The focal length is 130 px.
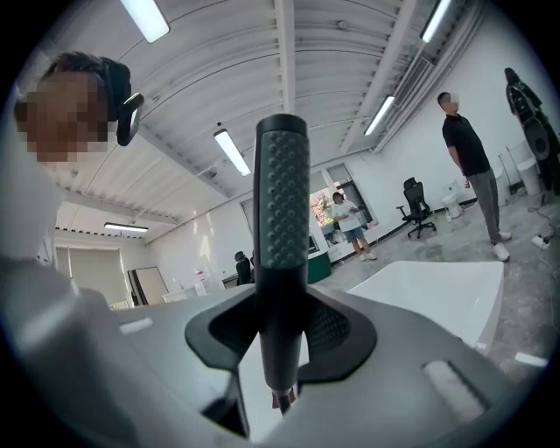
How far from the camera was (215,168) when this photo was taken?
2.037m

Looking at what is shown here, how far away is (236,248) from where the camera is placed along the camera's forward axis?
345.2cm

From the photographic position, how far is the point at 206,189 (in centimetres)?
283.3

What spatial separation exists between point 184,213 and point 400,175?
646.8cm

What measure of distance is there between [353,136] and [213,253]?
15.775 ft

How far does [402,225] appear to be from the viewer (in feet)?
10.201

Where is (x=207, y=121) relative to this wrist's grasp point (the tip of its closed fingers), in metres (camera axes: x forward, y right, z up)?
(1.285, -1.026, 1.415)

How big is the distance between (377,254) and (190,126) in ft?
13.198

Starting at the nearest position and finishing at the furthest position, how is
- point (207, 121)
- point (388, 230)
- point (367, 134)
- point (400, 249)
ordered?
point (207, 121)
point (400, 249)
point (367, 134)
point (388, 230)

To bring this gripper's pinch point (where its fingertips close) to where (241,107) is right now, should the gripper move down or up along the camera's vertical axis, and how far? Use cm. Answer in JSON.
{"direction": "up", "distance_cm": 160.9}

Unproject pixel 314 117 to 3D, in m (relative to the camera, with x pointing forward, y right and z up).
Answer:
(2.055, 0.572, 1.931)

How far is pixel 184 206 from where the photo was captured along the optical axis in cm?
298.0

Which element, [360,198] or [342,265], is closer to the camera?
[342,265]

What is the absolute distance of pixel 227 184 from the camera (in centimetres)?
307.4

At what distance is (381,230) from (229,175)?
420.9cm

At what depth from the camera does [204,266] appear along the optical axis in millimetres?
3353

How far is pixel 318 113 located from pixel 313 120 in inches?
6.74

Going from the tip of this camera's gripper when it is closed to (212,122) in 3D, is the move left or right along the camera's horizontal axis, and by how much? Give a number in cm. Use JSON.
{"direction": "left", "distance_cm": 99.0}

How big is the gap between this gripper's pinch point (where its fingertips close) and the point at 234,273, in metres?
3.642

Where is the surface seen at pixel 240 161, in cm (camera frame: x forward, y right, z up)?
(206.8, -74.0, 101.7)

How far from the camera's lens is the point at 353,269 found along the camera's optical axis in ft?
7.931

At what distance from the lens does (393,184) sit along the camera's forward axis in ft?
10.803

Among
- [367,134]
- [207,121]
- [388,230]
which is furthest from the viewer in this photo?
[388,230]

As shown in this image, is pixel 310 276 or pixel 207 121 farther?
pixel 310 276

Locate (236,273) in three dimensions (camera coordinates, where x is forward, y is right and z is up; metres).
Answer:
(3.284, -1.260, -1.397)

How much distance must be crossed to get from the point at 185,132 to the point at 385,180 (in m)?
4.885

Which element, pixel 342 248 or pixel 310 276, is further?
pixel 342 248
